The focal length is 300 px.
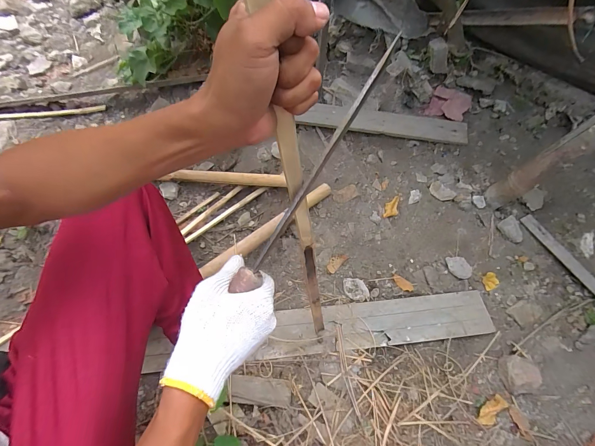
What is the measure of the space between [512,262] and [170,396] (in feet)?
2.944

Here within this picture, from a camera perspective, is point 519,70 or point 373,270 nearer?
point 373,270

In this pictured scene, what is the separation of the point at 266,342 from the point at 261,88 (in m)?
0.642

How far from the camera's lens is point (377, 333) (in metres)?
0.740

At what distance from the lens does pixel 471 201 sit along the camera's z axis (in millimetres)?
894

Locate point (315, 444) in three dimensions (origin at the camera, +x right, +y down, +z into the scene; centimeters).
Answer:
(3.7, 45.7, 61.0)

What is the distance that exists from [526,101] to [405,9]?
52.0cm

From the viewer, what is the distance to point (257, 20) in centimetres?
18.3

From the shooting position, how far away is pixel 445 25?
1029mm

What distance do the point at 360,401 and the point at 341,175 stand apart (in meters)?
0.612

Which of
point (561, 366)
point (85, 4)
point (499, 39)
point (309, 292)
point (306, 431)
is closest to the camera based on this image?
point (309, 292)

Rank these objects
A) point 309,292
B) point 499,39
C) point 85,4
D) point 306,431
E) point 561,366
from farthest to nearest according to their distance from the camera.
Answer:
point 85,4 > point 499,39 > point 561,366 > point 306,431 > point 309,292

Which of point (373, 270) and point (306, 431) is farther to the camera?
point (373, 270)

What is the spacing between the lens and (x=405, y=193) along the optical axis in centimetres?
91.5

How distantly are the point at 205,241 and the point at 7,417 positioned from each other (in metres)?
0.534

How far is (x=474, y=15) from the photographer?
90.1 centimetres

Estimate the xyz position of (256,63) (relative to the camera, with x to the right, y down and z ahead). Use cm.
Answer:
(-2.6, -10.3, 19.1)

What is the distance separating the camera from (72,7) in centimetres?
134.6

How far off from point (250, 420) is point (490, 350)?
58.7 cm

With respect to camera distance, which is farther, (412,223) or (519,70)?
(519,70)

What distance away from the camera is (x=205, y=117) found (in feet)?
0.737

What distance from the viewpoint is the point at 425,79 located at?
3.487ft

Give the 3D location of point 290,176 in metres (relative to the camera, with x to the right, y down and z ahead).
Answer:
(-0.007, -0.050, 0.324)
